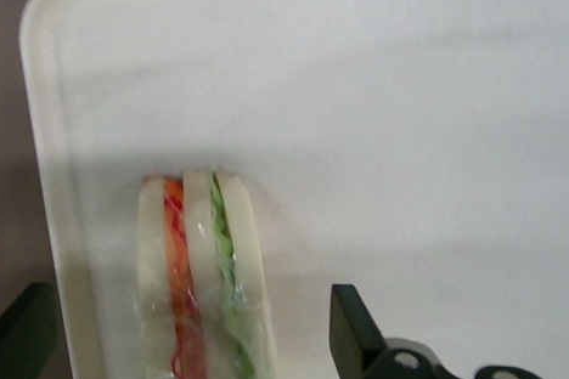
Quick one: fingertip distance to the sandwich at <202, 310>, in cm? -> 2.3
